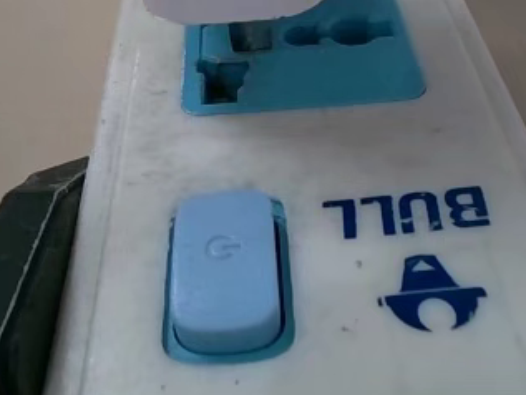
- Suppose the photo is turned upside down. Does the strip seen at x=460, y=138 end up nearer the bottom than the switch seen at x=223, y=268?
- yes
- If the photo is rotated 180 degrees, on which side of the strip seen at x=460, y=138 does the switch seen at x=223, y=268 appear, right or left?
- right
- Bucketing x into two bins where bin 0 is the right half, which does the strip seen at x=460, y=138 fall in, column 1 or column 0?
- column 0
